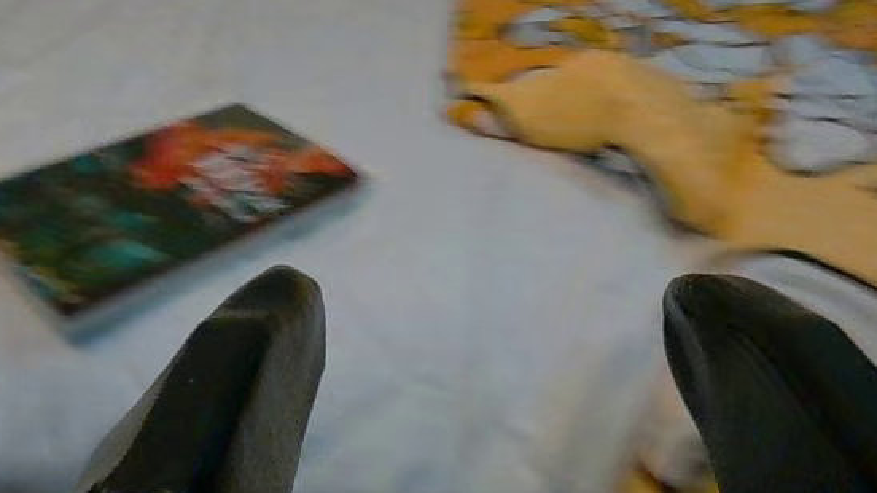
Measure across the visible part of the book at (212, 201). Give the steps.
Physical size ≈ 19.9 cm
Edges: (11, 267), (342, 159)
Size in pixels = √((342 − 11)² + (267 − 159)²) = 348 px
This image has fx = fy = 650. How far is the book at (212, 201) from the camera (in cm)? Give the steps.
Depth = focal length × physical size ÷ size in pixels = 650 × 19.9 ÷ 348 = 37.2 cm
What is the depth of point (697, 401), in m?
0.095
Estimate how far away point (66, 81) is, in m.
0.527
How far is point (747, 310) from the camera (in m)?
0.083
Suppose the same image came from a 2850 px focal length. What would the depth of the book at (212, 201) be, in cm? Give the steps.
Depth = focal length × physical size ÷ size in pixels = 2850 × 19.9 ÷ 348 = 163.0 cm
